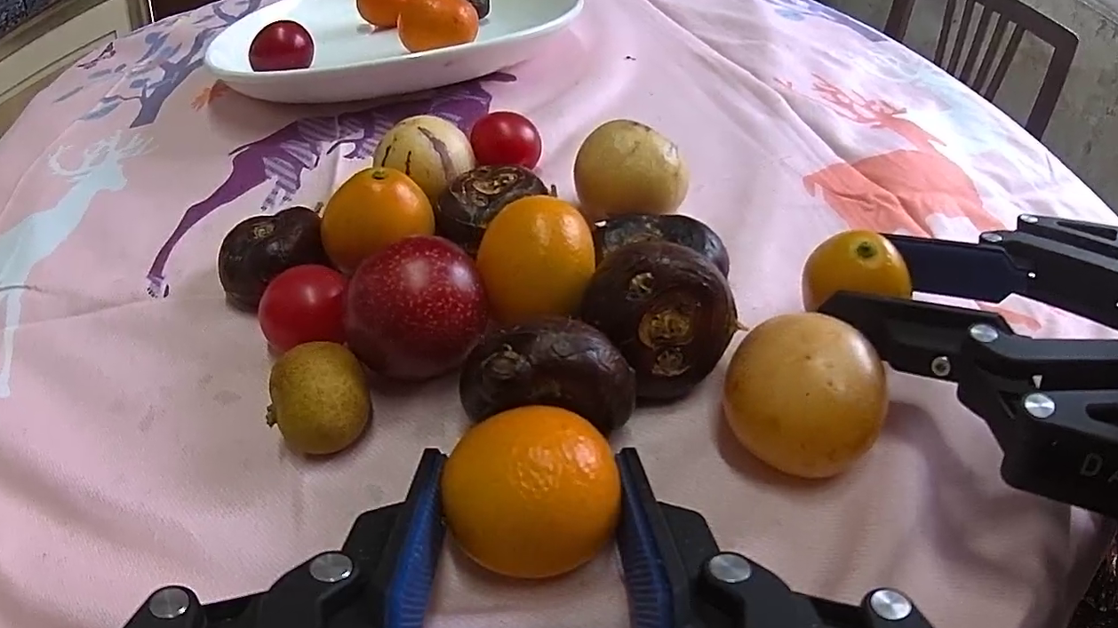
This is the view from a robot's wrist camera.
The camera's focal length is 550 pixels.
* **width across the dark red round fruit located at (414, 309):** 1.5 in
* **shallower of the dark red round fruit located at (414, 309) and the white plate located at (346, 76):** The dark red round fruit
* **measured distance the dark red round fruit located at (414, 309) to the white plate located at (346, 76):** 6.5 in
